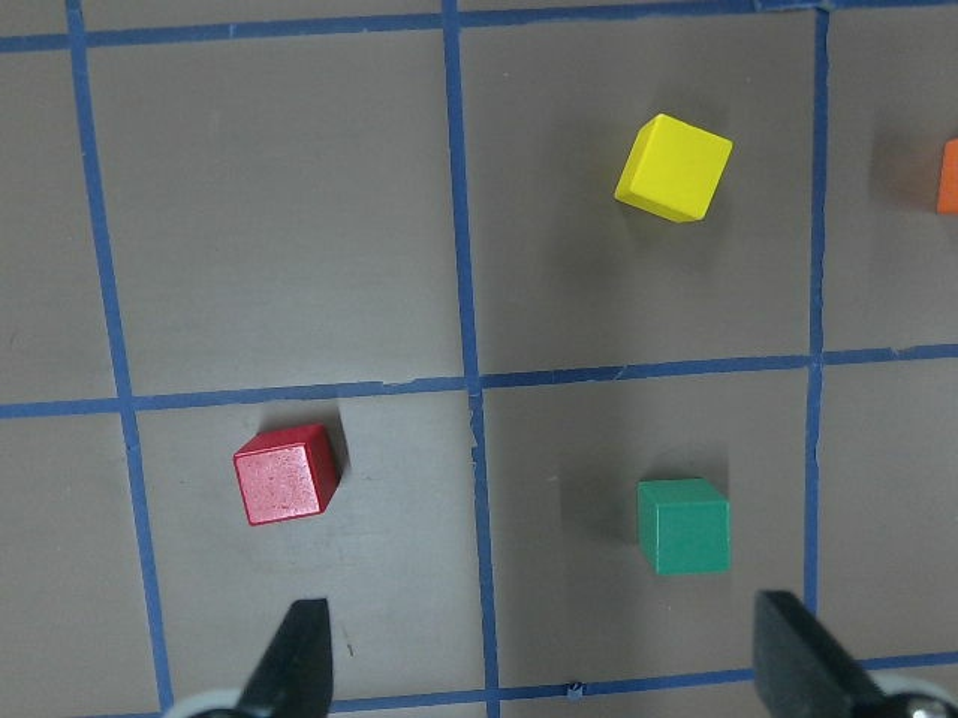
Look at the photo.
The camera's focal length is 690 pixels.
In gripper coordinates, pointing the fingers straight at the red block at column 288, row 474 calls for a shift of 13.8 cm to the left and 4.6 cm down.
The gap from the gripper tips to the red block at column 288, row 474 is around 31.1 cm.
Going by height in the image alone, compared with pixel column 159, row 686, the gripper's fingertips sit higher.
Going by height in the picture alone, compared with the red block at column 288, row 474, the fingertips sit lower.
